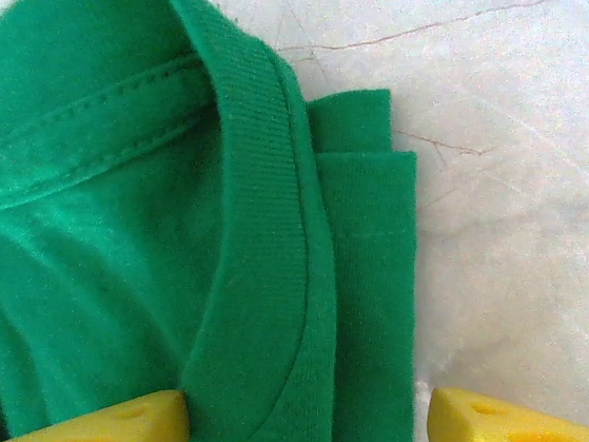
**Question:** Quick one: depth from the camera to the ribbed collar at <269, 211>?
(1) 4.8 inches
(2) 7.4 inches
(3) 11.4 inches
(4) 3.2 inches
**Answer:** 4

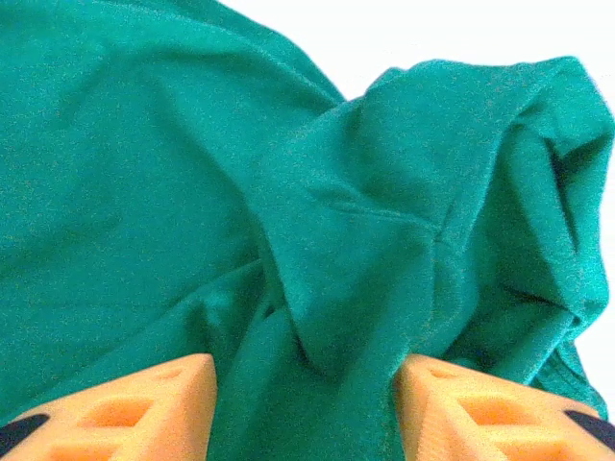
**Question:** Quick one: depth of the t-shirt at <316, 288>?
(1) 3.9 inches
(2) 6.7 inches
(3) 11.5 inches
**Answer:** 1

